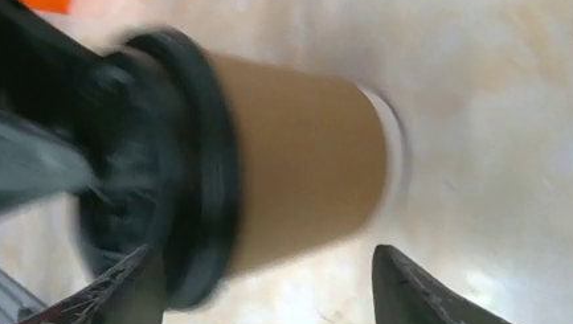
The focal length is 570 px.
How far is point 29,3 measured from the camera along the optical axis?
484 mm

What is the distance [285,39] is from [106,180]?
0.414ft

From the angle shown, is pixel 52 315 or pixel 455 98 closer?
pixel 52 315

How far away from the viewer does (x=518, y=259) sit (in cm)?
18.3

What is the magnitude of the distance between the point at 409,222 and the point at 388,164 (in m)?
0.023

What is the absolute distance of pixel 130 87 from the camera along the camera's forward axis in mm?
164

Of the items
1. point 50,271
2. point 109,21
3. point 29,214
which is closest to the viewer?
point 109,21

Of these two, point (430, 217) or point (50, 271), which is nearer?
point (430, 217)

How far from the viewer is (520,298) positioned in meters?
0.182

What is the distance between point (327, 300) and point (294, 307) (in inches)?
0.93

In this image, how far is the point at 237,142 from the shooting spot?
0.515ft

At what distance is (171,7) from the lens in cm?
36.0

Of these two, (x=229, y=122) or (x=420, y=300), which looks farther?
(x=229, y=122)

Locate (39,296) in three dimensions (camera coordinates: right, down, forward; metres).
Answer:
(-0.259, 0.141, 0.591)

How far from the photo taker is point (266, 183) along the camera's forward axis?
167mm

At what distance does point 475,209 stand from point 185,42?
4.34 inches

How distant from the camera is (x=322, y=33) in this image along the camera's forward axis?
254mm

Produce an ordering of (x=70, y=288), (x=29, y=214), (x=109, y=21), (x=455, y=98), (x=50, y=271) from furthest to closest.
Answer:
(x=29, y=214) → (x=50, y=271) → (x=70, y=288) → (x=109, y=21) → (x=455, y=98)

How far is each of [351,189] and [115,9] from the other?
0.298 m

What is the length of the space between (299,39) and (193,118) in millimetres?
123

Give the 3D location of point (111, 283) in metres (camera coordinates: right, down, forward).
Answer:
(-0.034, 0.024, 0.111)

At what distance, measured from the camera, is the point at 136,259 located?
0.128 metres

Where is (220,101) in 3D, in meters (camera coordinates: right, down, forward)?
(-0.018, -0.017, 0.158)
